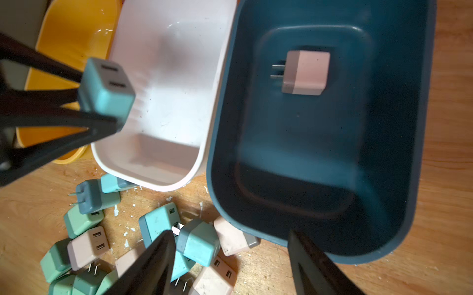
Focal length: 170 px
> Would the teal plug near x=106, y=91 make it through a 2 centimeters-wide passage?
No.
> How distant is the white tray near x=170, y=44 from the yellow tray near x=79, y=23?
About 18.4 centimeters.
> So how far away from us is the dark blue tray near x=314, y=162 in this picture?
About 19.6 centimeters.
